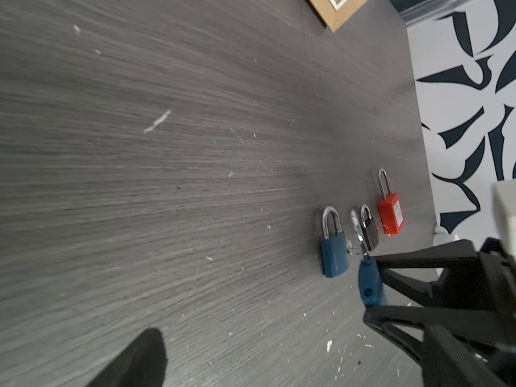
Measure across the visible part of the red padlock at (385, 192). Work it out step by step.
Physical span ≈ 9.2 cm
Edges: (380, 169), (396, 234)
Span in the image = sqrt((396 - 380)^2 + (234 - 169)^2) = 67 px
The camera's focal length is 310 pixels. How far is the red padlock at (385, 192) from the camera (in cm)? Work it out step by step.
Depth = focal length * physical span / span in the image = 310 * 9.2 / 67 = 42.6 cm
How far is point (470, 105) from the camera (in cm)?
73.2
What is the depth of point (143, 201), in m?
0.17
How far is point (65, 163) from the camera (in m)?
0.14
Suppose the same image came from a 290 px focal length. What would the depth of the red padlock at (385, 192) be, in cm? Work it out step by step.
Depth = focal length * physical span / span in the image = 290 * 9.2 / 67 = 39.8 cm
